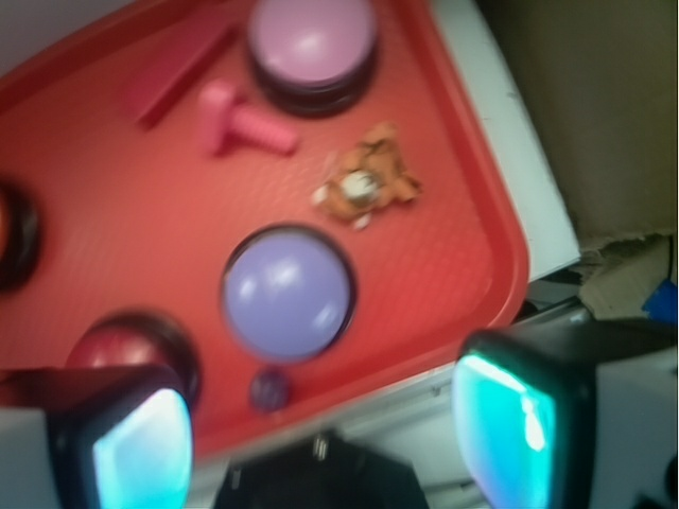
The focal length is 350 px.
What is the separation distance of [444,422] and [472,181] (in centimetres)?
16.2

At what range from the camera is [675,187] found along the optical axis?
168 mm

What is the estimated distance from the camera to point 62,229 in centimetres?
23.4

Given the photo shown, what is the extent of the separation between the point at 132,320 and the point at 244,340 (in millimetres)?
77

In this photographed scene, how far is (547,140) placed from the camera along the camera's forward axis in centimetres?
23.9

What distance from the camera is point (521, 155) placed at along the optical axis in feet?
0.780

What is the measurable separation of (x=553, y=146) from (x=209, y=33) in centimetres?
24.9

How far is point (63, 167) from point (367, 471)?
0.943 feet

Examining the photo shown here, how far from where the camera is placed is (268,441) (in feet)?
0.755

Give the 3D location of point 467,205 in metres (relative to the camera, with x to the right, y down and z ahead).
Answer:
(0.098, -0.037, 0.234)

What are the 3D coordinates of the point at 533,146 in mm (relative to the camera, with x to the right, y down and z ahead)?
(148, -79, 238)

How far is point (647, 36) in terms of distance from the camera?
151mm

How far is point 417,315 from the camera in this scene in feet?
0.764

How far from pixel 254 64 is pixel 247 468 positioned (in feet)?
0.840

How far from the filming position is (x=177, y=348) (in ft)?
0.727

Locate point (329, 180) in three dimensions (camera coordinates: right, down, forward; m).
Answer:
(0.004, -0.048, 0.213)

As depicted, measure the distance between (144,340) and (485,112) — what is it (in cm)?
27.0

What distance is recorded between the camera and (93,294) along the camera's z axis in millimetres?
234
